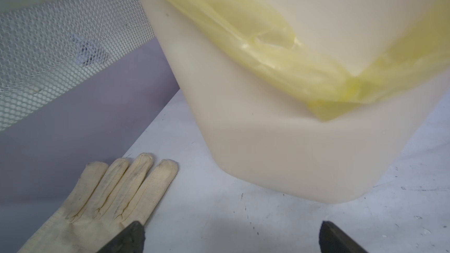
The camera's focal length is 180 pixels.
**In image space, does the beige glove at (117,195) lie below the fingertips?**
No.

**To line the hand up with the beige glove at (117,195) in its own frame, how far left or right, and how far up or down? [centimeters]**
The sideways and vertical offset from the gripper's axis to the beige glove at (117,195) is 13.9 cm left and 7.2 cm down.

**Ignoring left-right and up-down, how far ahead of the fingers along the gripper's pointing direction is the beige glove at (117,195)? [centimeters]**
The approach-axis offset between the TCP and the beige glove at (117,195) is 10.1 cm.

